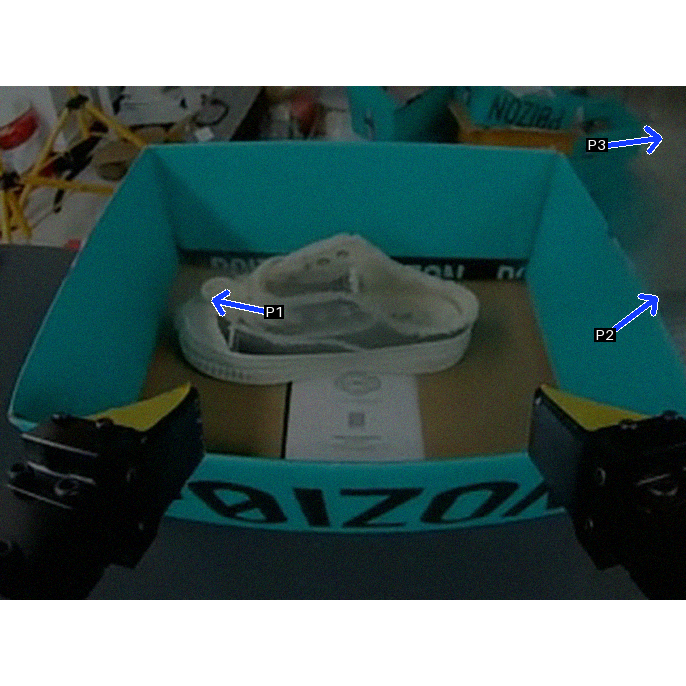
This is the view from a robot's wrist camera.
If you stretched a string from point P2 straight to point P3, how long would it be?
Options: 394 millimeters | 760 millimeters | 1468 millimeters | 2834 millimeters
1468 millimeters

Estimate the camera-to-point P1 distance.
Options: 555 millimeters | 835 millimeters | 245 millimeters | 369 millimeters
369 millimeters

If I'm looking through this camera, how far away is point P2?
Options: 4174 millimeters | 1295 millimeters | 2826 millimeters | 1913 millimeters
1295 millimeters

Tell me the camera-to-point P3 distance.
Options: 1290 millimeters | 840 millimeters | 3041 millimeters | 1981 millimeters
1981 millimeters

